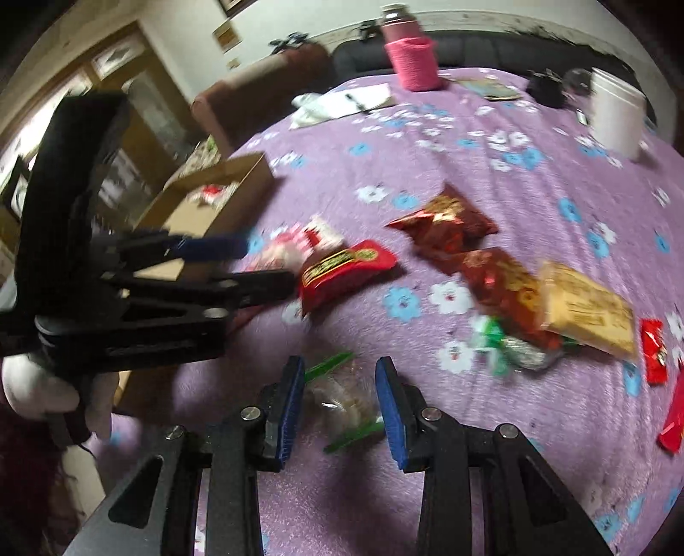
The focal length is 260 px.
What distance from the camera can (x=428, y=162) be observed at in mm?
212

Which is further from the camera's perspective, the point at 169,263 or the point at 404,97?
the point at 404,97

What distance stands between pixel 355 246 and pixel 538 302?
0.117 m

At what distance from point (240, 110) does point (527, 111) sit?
1.308 meters

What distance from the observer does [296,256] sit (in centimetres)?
16.6

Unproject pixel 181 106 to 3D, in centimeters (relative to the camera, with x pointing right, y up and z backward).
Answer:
(-189.5, 227.4, -211.2)

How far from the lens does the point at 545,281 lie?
0.312ft

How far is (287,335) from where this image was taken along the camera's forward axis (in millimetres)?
166

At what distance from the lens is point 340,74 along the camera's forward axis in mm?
1141

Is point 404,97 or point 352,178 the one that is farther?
point 404,97

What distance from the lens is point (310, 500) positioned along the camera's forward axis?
0.342ft

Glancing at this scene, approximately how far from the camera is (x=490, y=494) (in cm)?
4.6

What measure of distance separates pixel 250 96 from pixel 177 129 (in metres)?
2.133

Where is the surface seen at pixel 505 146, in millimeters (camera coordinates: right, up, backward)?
(167, 150, -193)

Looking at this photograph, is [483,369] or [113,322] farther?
[483,369]

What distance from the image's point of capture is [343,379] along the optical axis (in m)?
0.134

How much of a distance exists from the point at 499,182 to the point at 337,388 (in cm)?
19.9
